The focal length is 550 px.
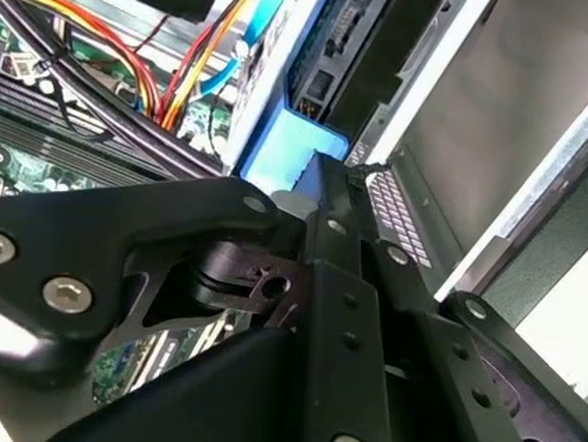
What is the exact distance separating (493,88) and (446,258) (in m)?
0.085

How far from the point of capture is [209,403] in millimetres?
70

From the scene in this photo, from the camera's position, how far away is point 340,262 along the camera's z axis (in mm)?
106

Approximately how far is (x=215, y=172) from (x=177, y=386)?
171mm

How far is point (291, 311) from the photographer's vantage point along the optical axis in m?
0.095

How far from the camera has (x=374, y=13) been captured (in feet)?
0.477

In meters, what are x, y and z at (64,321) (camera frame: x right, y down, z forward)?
(-0.028, 0.012, 0.067)

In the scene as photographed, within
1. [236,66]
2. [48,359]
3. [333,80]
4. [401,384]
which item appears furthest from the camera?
[236,66]

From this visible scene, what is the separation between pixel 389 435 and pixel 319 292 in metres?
0.028

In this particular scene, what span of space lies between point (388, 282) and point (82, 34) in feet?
0.740

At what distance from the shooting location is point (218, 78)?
0.238m

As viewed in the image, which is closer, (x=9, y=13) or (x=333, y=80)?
(x=333, y=80)

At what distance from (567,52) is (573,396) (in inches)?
5.53

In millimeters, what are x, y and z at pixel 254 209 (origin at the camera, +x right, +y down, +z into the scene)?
(-8, -2, 112)

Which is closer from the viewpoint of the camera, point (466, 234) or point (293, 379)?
point (293, 379)

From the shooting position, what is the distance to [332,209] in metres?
0.126

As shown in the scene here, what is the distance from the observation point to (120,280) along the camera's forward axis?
7.8 centimetres

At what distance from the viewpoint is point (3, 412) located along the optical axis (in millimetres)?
65

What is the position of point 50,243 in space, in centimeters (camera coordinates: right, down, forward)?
(-3.4, 0.3, 7.8)

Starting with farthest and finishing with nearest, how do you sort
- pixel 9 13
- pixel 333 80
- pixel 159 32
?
pixel 159 32 > pixel 9 13 > pixel 333 80

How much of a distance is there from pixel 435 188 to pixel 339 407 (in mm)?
201

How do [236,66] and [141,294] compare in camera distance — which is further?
[236,66]

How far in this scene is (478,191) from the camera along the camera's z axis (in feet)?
0.720
